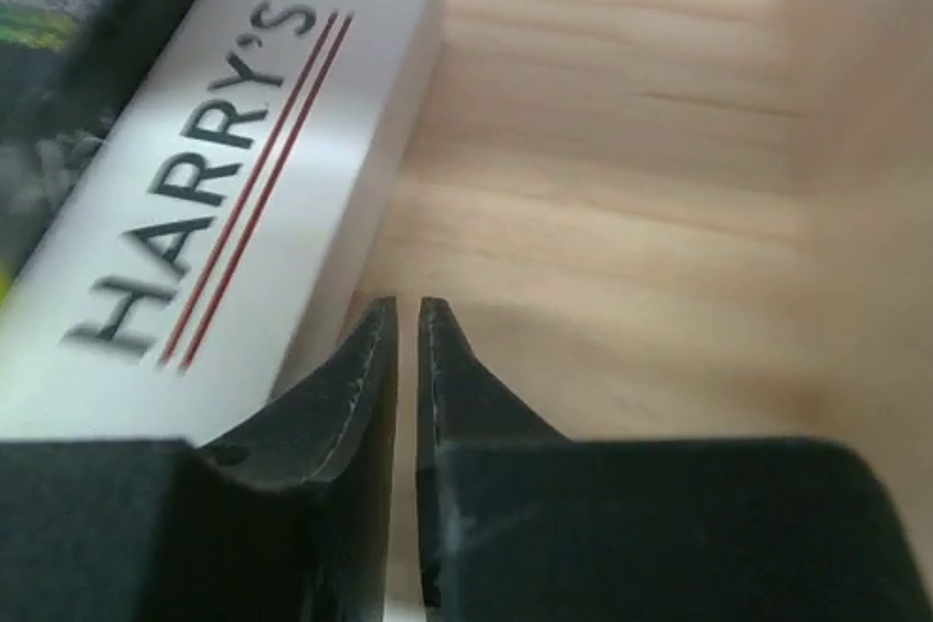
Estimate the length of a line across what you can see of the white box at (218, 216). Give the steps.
Actual size ≈ 6.2 cm
Edges: (106, 145), (349, 300)
Size in the image = √((349 - 106)² + (300 - 145)²) = 288 px
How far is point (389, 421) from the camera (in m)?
0.12
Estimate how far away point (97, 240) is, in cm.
14.6
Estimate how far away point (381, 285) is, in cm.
17.9
